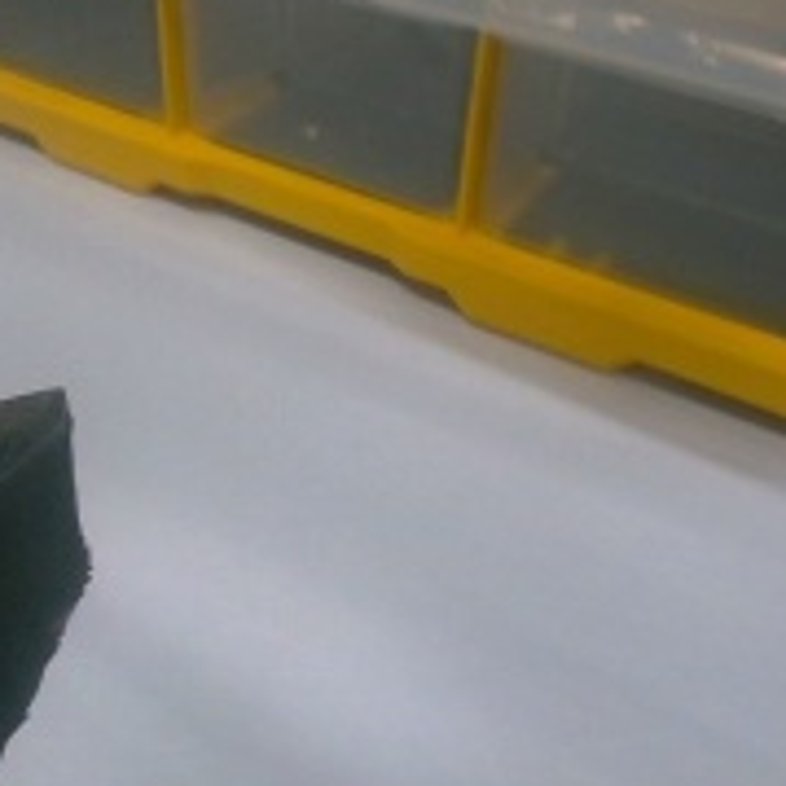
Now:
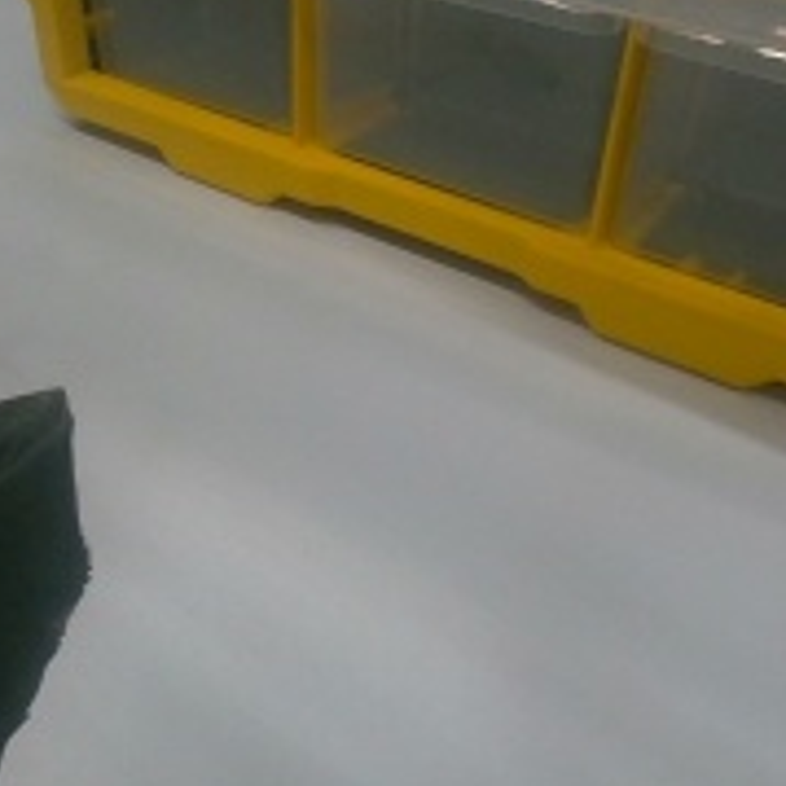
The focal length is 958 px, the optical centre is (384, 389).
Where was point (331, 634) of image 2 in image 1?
[188, 632]
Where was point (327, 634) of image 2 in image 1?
[183, 632]
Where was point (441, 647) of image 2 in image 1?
[296, 640]
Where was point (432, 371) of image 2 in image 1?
[303, 361]
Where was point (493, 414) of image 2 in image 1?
[362, 403]
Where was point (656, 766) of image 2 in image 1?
[498, 746]
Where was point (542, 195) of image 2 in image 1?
[411, 182]
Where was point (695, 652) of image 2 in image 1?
[544, 632]
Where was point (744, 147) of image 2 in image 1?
[597, 134]
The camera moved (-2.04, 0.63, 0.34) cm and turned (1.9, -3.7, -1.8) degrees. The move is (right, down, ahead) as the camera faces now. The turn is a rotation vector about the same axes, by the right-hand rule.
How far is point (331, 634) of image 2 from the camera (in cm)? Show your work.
Same point in image 1: (188, 632)
Lens distortion: small
Corrected for the turn = (188, 632) rotated by (-1.9, 3.7, 1.8) degrees = (242, 658)
Disparity in x = 242 - 331 = -89 px
Pixels from centre = 242 - 384 = -142 px
Depth = (focal length · move right - pixels from centre · move ahead) / disparity = (958 · (-2.04) - (-142) · 0.34) / (-89) = (-1954.32 - (-48.28)) / (-89) = -1906.04 / (-89) = 21.4 cm
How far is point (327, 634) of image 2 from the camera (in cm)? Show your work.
Same point in image 1: (183, 632)
Lens distortion: small
Corrected for the turn = (183, 632) rotated by (-1.9, 3.7, 1.8) degrees = (237, 658)
Disparity in x = 237 - 327 = -90 px
Pixels from centre = 237 - 384 = -147 px
Depth = (focal length · move right - pixels from centre · move ahead) / disparity = (958 · (-2.04) - (-147) · 0.34) / (-90) = (-1954.32 - (-49.98)) / (-90) = -1904.34 / (-90) = 21.2 cm
